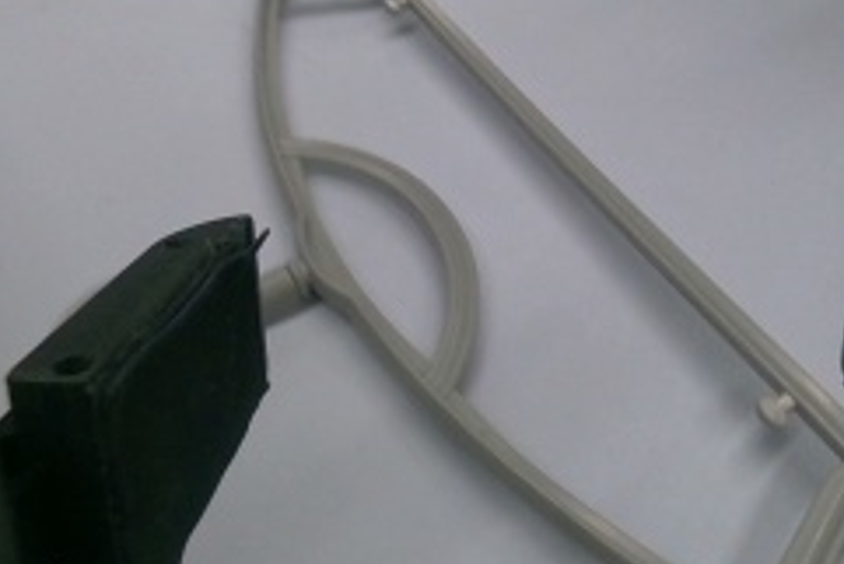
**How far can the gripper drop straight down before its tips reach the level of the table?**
11.4 centimeters.

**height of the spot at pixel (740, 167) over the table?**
0.0 centimeters.

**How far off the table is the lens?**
20.4 centimeters.

